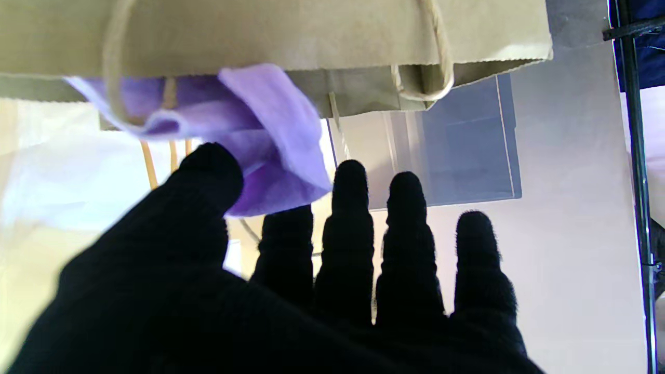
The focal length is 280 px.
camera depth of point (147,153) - 56.2 centimeters
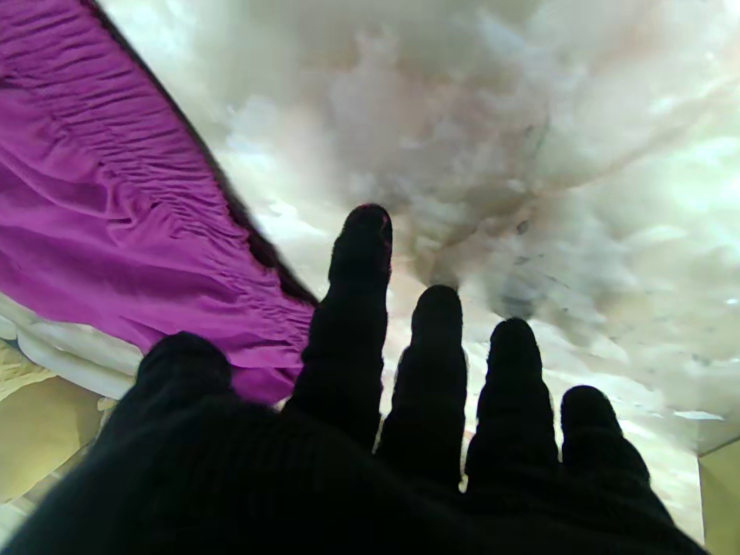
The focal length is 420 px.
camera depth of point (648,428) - 19.9 centimeters
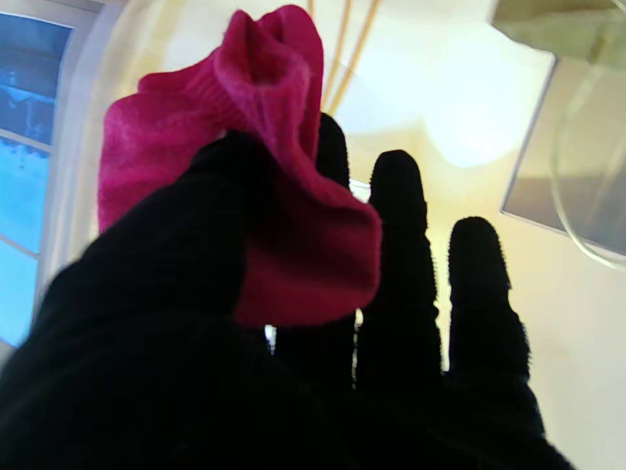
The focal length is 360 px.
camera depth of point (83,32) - 60.5 centimeters
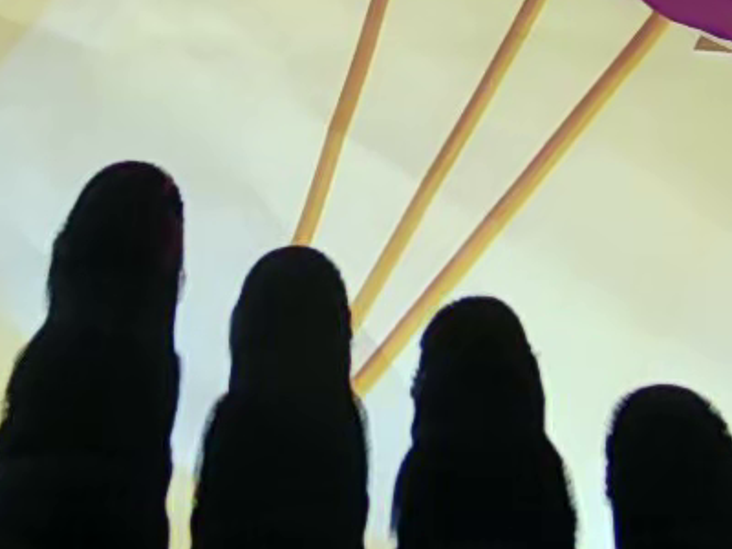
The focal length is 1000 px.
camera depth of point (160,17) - 64.2 centimeters
